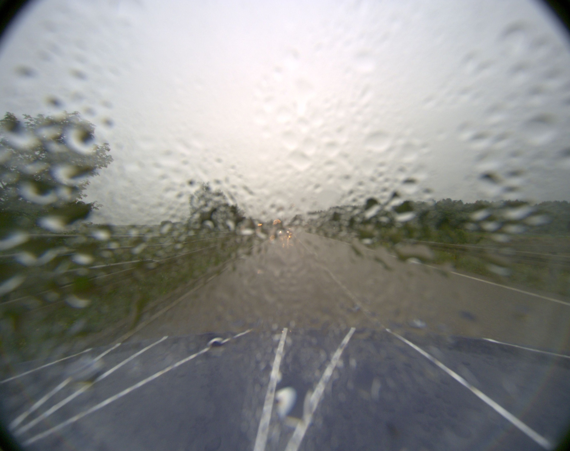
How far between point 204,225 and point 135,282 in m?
21.5

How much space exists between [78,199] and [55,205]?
2.05 meters

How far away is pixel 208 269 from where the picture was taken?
7.47 metres

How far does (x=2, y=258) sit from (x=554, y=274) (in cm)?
1252

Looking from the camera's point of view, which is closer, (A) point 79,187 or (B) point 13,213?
(B) point 13,213

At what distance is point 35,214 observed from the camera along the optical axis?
308 inches

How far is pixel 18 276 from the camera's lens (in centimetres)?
492

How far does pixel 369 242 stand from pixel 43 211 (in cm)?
1752

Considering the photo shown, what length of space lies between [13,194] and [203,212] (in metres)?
16.0

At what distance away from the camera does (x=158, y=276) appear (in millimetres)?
5067

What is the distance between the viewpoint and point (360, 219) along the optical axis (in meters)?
30.6

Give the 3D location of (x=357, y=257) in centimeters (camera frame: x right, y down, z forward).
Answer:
(351, 149, 985)

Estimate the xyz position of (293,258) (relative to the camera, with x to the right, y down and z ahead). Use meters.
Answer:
(0.36, 1.61, 10.40)

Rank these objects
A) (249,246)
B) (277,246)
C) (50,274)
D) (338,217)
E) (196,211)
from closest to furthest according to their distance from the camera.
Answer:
(50,274) < (249,246) < (277,246) < (196,211) < (338,217)

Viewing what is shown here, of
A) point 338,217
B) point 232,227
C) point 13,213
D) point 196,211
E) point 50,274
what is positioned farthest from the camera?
point 338,217

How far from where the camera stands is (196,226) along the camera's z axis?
81.1 feet

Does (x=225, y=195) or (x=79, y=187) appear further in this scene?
(x=225, y=195)

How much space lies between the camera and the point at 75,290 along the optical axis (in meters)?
3.30

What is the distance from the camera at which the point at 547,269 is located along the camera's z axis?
4602 millimetres

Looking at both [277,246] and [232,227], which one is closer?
[277,246]

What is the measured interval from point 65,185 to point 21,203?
5.13 ft

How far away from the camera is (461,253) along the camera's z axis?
6.80 meters

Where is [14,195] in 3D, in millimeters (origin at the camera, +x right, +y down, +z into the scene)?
(-10024, -1194, 7391)
